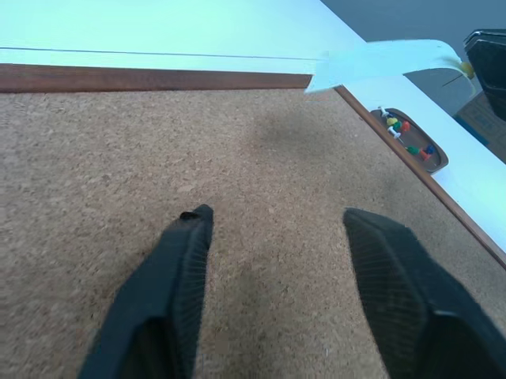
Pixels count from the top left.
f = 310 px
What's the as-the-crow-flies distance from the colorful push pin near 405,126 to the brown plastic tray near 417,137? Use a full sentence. The segment joining the colorful push pin near 405,126 and the brown plastic tray near 417,137 has a length of 2.1 cm.
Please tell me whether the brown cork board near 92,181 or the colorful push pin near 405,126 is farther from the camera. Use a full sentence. Between the brown cork board near 92,181 and the colorful push pin near 405,126, the greater distance from the camera belongs to the colorful push pin.
